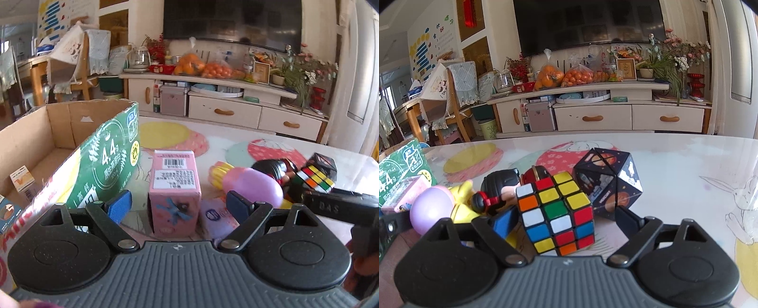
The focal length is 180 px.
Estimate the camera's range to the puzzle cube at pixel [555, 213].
Depth: 3.8 inches.
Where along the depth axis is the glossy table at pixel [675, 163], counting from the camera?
It's about 8.2 inches away.
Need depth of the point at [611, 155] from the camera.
I'd estimate 6.0 inches.
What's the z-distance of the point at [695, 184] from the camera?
Estimated at 6.6 inches.
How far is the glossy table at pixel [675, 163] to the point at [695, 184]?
It's about 1.9 inches.
